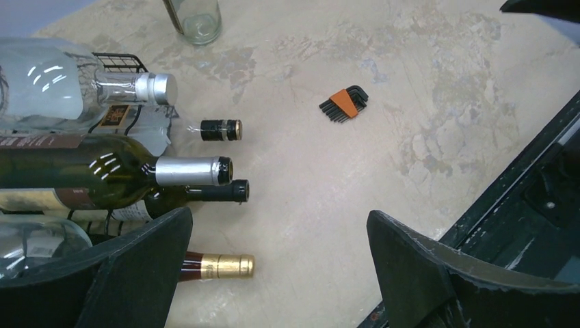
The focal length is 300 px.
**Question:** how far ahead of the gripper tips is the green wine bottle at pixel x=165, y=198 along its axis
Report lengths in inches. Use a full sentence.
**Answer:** Along the tool axis, the green wine bottle at pixel x=165, y=198 sits beyond the tool tip by 5.0 inches.

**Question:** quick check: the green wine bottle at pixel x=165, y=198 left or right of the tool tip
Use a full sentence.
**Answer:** The side of the gripper that the green wine bottle at pixel x=165, y=198 is on is the left.

